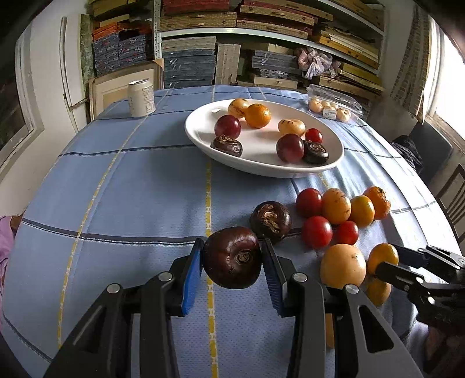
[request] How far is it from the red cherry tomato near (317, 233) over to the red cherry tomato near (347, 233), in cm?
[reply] 3.8
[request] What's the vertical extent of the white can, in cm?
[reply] 8.3
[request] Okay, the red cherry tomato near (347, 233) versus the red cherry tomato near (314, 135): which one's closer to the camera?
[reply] red cherry tomato near (347, 233)
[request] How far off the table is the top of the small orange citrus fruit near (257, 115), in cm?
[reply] 4.6
